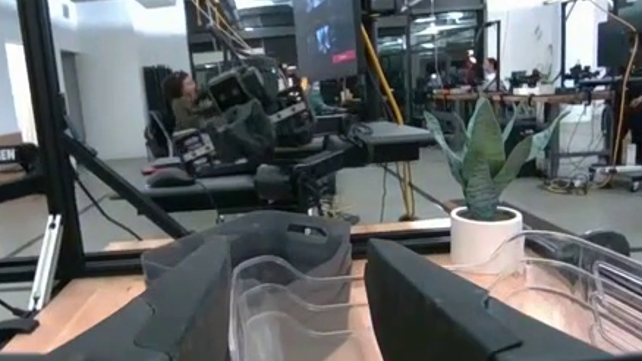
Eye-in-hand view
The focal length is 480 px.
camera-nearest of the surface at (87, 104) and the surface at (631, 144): the surface at (631, 144)
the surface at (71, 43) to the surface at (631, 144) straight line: 5.3 meters
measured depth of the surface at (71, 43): 4.7 meters
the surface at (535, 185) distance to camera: 4.3 meters
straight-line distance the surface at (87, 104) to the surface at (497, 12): 4.5 meters
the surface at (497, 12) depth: 5.2 meters
